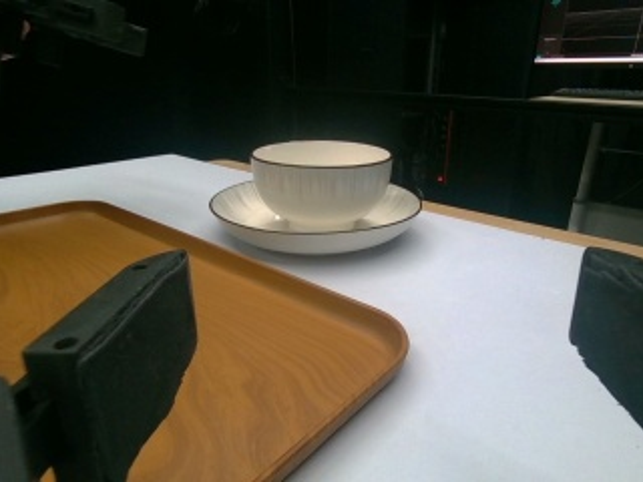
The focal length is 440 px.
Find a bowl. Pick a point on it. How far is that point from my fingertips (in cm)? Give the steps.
Where the fingertips would meet: pixel (379, 266), depth ≈ 11.2 cm
Bowl: pixel (320, 177), depth ≈ 31.4 cm
Ahead = object depth - fingertip depth = 31.4 - 11.2 = 20.2 cm
Right of the fingertips ≈ -2.6 cm
Down from the fingertips ≈ -5.2 cm
Distance = √(ahead² + right² + down²) = √(20.2² + (-2.6)² + (-5.2)²) = 21.0 cm
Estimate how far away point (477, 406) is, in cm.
19.2
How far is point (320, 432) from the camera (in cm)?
15.8
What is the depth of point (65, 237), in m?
0.35
